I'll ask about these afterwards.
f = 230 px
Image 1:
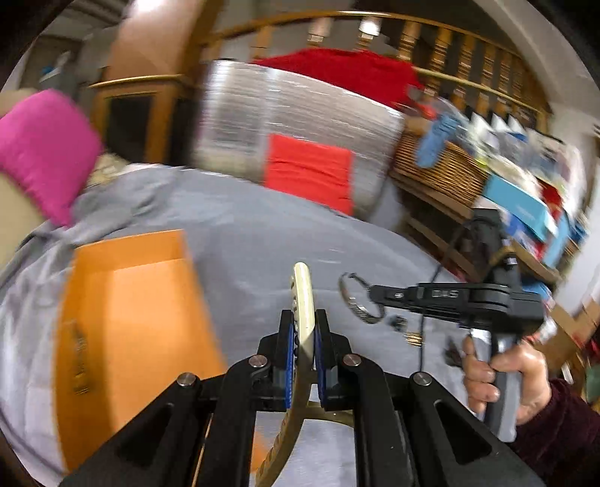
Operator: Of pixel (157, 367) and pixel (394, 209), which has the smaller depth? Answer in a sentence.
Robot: From the camera's viewpoint, the closer of pixel (157, 367) and pixel (394, 209) is pixel (157, 367).
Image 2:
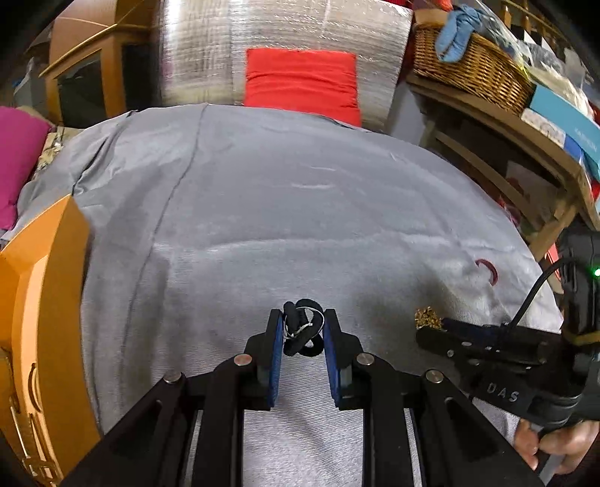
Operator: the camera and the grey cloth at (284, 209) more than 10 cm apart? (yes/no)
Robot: yes
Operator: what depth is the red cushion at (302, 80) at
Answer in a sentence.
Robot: From the lens, the red cushion at (302, 80) is about 60.7 cm away.
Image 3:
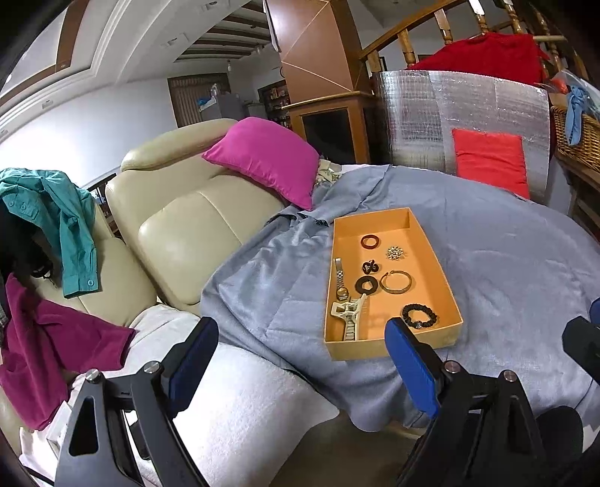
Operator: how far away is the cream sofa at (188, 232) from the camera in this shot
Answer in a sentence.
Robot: From the viewpoint of this photo, the cream sofa at (188, 232) is 59.1 cm away.
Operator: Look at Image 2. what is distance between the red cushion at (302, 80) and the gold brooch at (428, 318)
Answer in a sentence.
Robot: The 3D distance between the red cushion at (302, 80) and the gold brooch at (428, 318) comes to 78.3 cm.
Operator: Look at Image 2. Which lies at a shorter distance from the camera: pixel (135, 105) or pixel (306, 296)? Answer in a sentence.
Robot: When pixel (135, 105) and pixel (306, 296) are compared by distance to the camera, the closer is pixel (306, 296).
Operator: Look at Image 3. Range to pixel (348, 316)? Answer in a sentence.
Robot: The distance between the lens and pixel (348, 316) is 36.0 cm.
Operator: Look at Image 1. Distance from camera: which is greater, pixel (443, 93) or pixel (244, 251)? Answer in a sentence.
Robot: Given pixel (443, 93) and pixel (244, 251), the farther one from the lens is pixel (443, 93).
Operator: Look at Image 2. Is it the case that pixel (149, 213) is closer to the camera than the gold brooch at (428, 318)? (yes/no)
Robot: no
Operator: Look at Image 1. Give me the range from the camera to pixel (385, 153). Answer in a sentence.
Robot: Looking through the camera, pixel (385, 153) is about 106.5 cm away.
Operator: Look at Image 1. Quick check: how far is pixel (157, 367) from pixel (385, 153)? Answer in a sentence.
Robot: Pixel (157, 367) and pixel (385, 153) are 125.2 cm apart.
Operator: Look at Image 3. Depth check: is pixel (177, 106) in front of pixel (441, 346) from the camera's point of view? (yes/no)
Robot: no
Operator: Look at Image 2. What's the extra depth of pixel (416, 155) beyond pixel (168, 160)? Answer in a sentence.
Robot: The camera's distance to pixel (416, 155) is greater than its distance to pixel (168, 160) by 14.0 cm.
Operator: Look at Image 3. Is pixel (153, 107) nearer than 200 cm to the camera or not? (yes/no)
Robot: no
